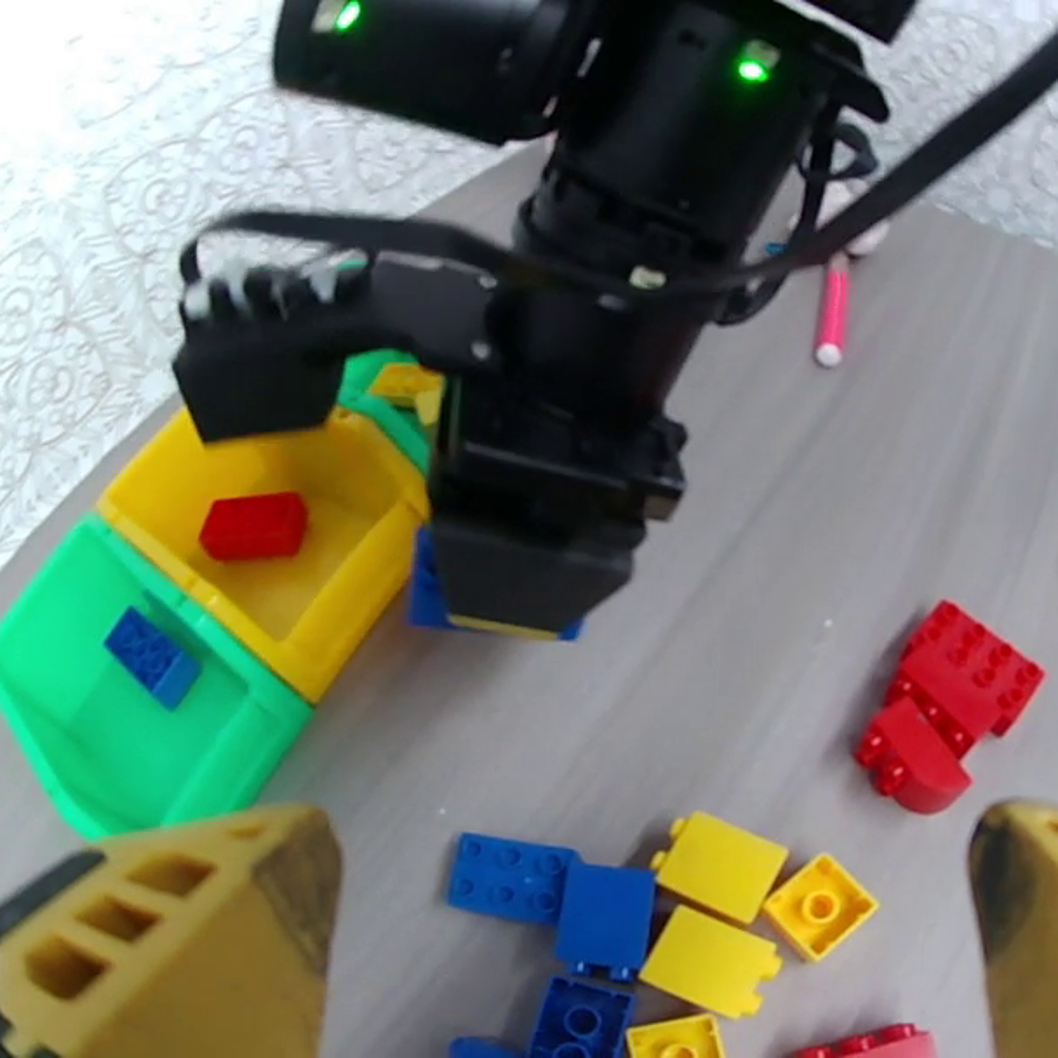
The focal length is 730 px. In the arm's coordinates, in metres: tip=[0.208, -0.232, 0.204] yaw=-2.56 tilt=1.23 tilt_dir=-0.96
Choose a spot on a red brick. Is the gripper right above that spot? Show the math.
Red brick: at (251, 526)
Spot straight below the gripper: (677, 973)
Error right in the picture ~ -0.231 m
Error up in the picture ~ 0.217 m
Picture right, in the arm's axes = (cos(yaw), sin(yaw)) = (cos(-2.56), sin(-2.56)) = (-0.836, -0.549)
Picture up, in the arm's axes = (-sin(yaw), cos(yaw)) = (0.549, -0.836)
Move = error right * picture right + error up * picture up = -0.231 * (-0.836, -0.549) + 0.217 * (0.549, -0.836) = (0.312, -0.055) m
Goal = tip + move = (0.208, -0.232) + (0.312, -0.055) = (0.520, -0.287) m
Length of the move = sqrt(0.312**2 + (-0.055)**2) = 0.317 m
Lined up (within 0.02 m)? 0.317 >= 0.02, so no
